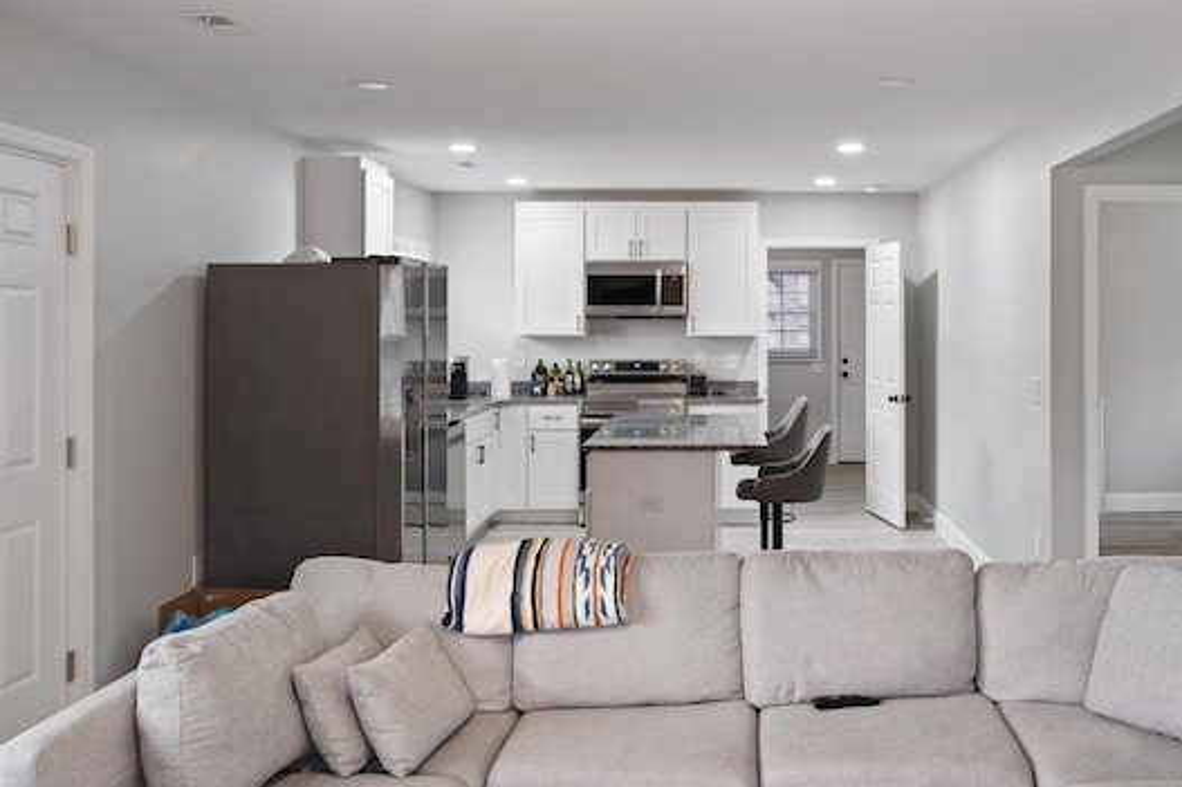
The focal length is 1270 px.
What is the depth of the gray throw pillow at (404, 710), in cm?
283.0
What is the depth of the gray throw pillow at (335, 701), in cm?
275.6
